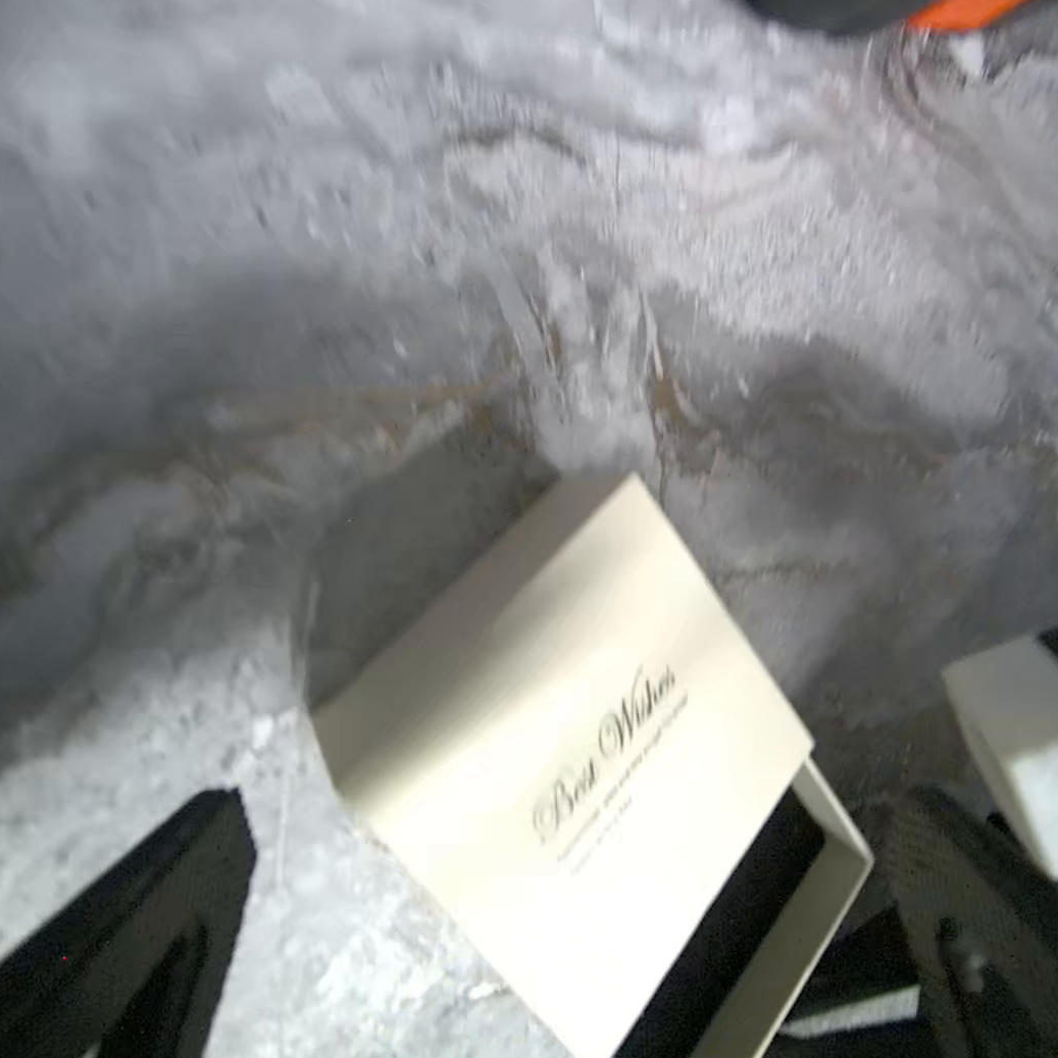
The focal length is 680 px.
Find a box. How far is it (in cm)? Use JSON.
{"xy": [565, 746], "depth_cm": 13.5}
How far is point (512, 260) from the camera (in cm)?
17.3
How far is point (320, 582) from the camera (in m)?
0.149
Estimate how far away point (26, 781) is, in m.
0.124
